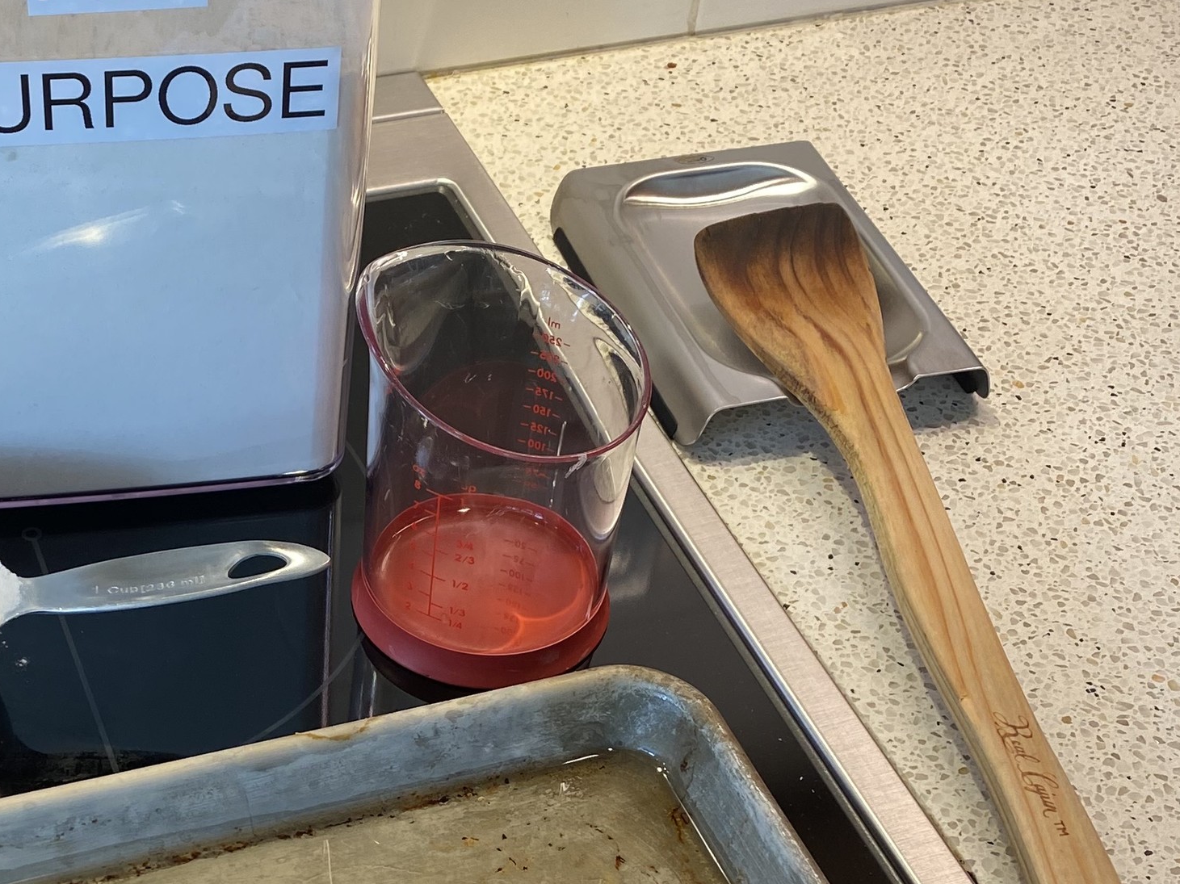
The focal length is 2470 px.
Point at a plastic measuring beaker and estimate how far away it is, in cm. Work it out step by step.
Pixel: (493, 458)
Edges: (488, 684), (493, 244)
Apparent size = √((493 − 488)² + (684 − 244)²) = 440 px
Physical size ≈ 12.0 cm
Depth = focal length × physical size / apparent size = 2470 × 12.0 / 440 = 67.4 cm
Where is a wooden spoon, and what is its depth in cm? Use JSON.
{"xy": [963, 657], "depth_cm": 64.7}
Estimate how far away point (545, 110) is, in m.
0.859
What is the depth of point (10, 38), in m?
0.566
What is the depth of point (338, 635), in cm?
66.6
